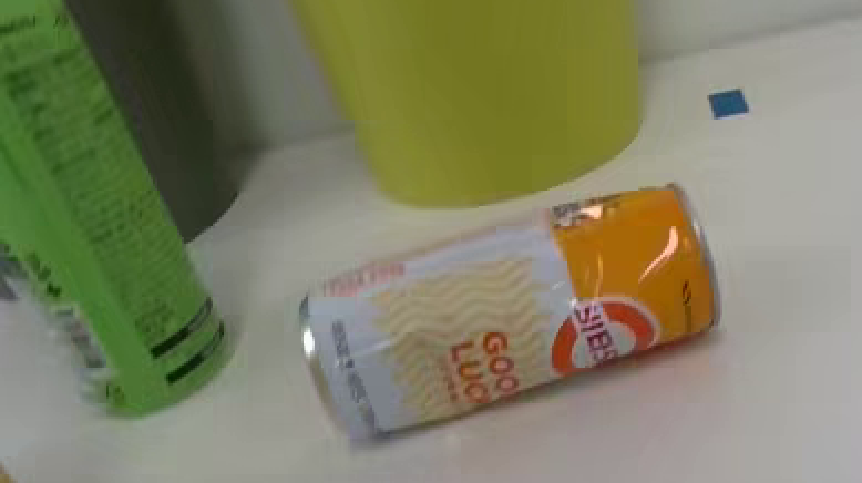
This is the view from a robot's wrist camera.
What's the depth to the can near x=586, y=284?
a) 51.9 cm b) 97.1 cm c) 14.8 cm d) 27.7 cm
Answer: d) 27.7 cm
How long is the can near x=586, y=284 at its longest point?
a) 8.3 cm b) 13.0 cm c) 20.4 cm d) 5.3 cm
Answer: b) 13.0 cm
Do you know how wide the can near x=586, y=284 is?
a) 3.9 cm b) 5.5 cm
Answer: b) 5.5 cm
